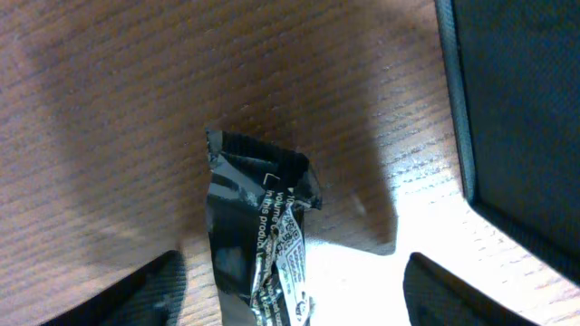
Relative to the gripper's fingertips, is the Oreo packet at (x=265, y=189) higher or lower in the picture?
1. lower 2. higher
2. higher
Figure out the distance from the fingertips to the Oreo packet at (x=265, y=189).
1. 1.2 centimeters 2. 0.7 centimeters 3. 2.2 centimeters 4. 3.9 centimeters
4. 3.9 centimeters
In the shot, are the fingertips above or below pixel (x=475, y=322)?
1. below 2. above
2. above
